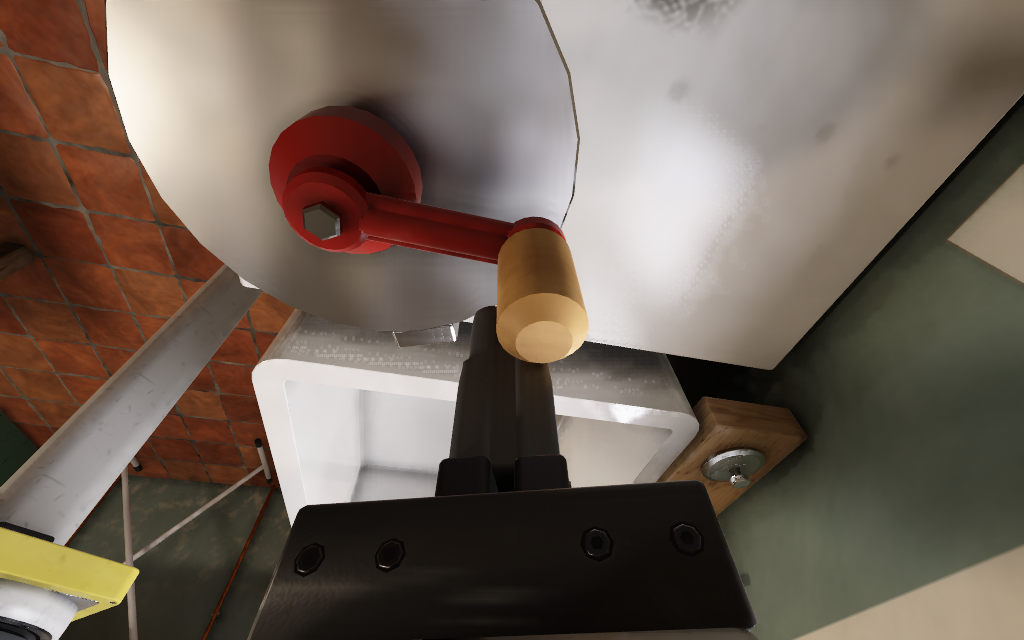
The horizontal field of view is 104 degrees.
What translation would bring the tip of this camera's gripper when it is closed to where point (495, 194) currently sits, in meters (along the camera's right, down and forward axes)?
(-0.005, -0.047, 0.017)

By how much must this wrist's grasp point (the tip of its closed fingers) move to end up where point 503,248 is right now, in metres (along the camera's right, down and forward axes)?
(-0.001, -0.022, -0.016)

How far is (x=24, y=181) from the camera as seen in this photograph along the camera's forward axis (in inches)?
44.96

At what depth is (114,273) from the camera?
1341 millimetres

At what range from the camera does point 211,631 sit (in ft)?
5.71

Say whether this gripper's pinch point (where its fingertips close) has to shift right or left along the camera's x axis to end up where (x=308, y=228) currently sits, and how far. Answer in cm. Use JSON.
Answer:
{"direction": "left", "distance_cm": 5.4}

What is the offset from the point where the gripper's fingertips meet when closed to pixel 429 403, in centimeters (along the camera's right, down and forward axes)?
(-15.3, 15.4, 62.3)

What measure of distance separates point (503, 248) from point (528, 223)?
0.01 meters

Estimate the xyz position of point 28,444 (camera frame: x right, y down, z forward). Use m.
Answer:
(-2.267, 0.584, 1.897)

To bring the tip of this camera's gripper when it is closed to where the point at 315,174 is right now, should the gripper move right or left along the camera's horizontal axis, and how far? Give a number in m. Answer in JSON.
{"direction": "left", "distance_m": 0.050}

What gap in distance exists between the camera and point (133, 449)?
592 mm

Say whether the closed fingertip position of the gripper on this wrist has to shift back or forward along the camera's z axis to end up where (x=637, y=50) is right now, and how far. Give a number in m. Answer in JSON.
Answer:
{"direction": "forward", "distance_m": 0.126}

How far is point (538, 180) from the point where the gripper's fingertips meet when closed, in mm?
54

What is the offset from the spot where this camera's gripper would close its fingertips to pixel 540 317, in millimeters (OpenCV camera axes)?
(7, -2, -41)

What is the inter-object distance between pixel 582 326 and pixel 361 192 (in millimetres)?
70

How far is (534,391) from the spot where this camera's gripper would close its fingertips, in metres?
0.04

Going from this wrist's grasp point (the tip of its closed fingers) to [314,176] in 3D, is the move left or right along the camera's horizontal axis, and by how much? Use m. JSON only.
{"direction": "left", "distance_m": 0.051}

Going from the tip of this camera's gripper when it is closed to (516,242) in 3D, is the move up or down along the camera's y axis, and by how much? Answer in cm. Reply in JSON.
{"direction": "up", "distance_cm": 2.2}

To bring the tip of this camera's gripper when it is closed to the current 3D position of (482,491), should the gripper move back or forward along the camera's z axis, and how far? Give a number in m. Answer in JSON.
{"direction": "back", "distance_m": 0.054}

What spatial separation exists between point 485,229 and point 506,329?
39 mm
